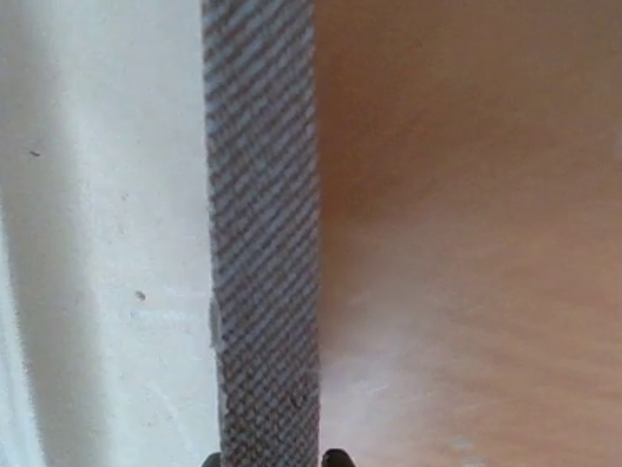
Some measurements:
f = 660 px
Looking at the surface at column 457, row 138 and the surface at column 350, row 452, the camera sits closer to the surface at column 457, row 138.
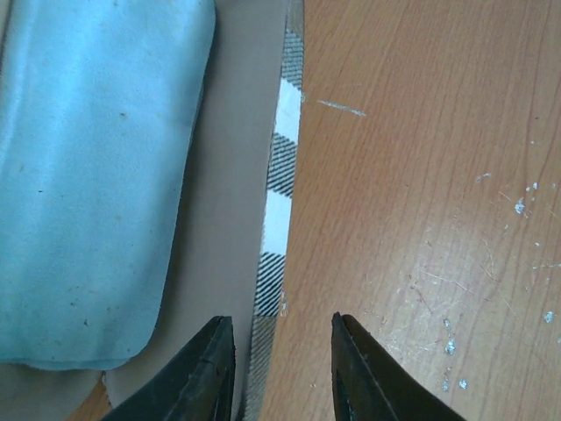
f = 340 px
Looking at the surface at column 367, row 377 and the surface at column 511, row 283, the camera sits closer to the surface at column 367, row 377.
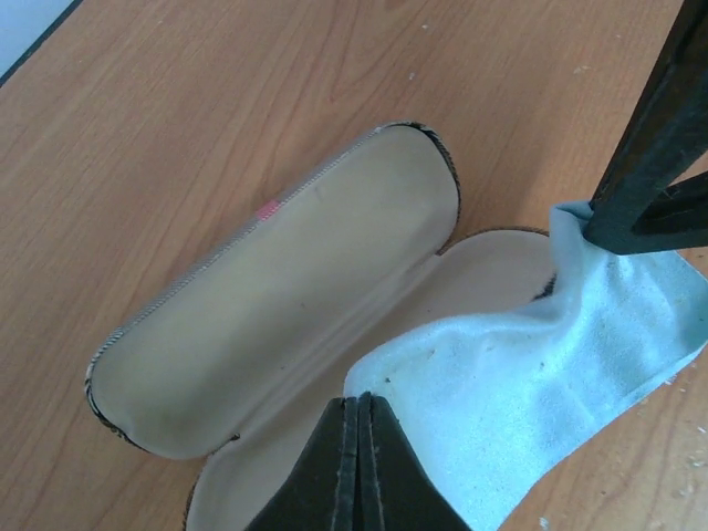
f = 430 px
Looking at the surface at column 586, row 424 and the surface at column 547, row 91, the camera sits closer to the surface at column 586, row 424.
